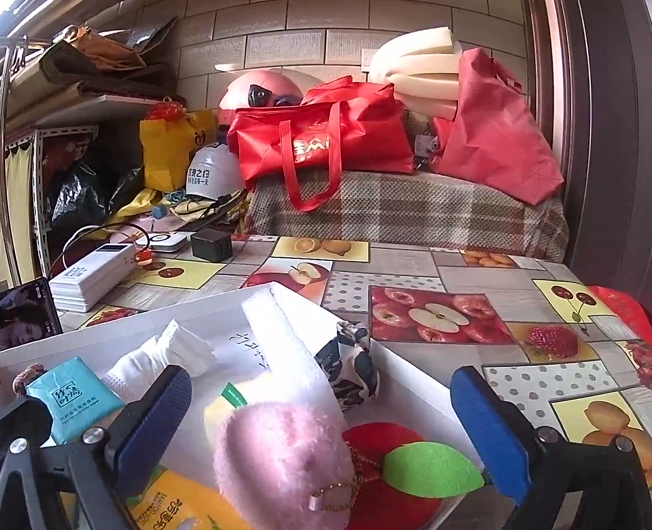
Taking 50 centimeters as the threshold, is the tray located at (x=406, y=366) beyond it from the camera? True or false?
false

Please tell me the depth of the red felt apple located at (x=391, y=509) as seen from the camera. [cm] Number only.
9.7

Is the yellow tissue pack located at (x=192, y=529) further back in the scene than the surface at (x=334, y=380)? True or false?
false

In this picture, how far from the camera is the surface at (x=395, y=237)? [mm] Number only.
661

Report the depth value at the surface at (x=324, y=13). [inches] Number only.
31.1

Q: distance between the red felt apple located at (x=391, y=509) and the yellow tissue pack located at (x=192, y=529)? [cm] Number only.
8.5

